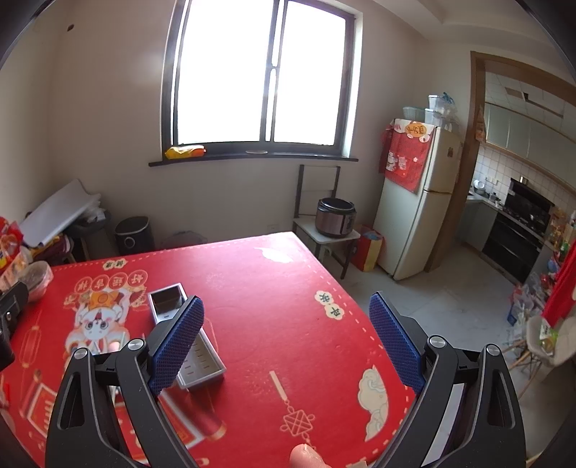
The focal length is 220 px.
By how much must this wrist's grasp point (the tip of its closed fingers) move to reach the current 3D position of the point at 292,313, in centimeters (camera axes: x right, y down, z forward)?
(2.0, 14.9, 40.5)

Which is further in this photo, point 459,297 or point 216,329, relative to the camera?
point 459,297

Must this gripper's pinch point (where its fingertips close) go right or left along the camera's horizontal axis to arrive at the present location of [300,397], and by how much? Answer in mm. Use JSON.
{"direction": "right", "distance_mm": 29}

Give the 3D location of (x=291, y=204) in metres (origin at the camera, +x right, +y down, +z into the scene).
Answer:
(0.057, -0.264, 1.675)

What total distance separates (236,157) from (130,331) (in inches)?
46.38

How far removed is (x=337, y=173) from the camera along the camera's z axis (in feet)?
5.558

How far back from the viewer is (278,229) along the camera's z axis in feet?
5.742

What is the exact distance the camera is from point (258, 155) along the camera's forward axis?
1.377m

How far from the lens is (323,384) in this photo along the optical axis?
0.368 m

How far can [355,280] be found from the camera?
1792mm

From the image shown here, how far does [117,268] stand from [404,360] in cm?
80.1

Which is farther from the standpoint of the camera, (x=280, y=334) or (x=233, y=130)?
(x=233, y=130)

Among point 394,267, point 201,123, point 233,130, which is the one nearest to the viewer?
point 201,123

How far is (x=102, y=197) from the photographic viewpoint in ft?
3.441

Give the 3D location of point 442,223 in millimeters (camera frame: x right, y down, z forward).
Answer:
(1482, -147, 1691)

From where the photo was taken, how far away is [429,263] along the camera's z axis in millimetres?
1889

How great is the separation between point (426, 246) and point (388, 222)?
428mm

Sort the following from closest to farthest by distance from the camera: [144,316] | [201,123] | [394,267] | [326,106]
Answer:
[144,316] → [201,123] → [326,106] → [394,267]

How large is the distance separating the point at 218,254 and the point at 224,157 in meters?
0.806

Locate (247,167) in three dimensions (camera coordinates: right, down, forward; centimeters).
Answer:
(-24.2, -46.8, 139.8)

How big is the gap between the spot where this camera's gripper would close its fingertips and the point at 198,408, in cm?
35.5

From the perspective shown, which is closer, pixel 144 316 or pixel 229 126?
pixel 144 316

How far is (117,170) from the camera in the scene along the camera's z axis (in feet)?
3.386

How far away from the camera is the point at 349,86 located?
1467 mm

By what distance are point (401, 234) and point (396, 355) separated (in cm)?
182.4

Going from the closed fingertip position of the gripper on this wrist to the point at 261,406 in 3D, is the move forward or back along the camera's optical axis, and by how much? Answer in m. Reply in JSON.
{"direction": "forward", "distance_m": 0.190}

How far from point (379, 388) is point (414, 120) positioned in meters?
1.789
